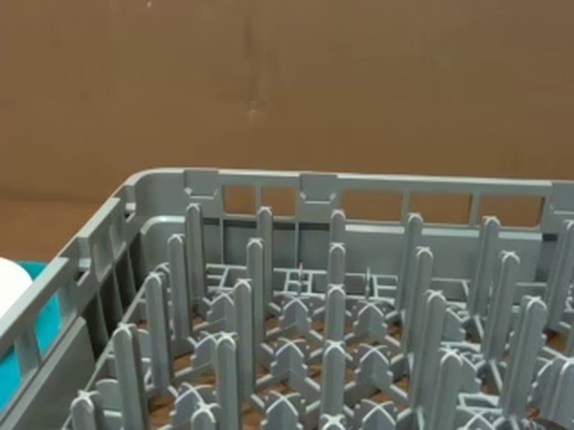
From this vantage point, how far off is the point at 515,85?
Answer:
around 55.2cm
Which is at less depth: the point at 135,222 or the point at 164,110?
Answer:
the point at 135,222
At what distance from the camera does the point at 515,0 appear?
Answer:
around 52.5cm
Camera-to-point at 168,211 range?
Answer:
around 47.8cm
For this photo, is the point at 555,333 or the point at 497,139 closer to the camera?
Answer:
the point at 555,333
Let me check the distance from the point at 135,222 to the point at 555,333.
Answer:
around 32.3cm
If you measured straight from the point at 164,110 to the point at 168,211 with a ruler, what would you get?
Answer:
around 18.1cm
